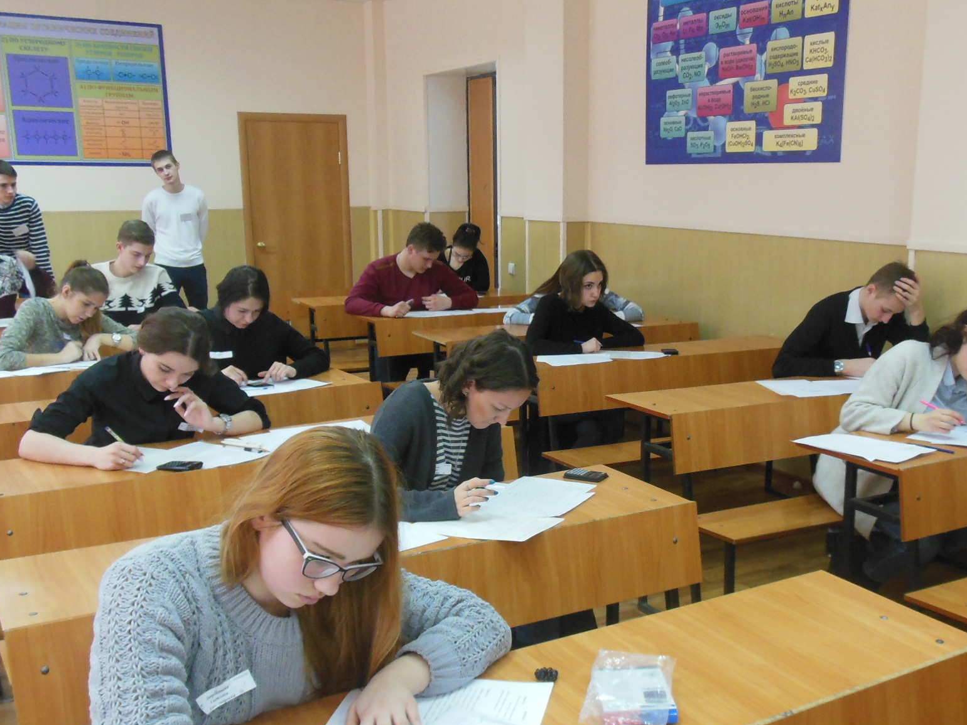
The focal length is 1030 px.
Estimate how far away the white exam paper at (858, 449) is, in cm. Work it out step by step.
Opposite edges: (796, 442), (938, 451)
Actual span ≈ 43.8 cm
Apparent span = √((938 − 796)² + (451 − 442)²) = 142 px
Distance = focal length × actual span / apparent span = 1030 × 43.8 / 142 = 317.7 cm
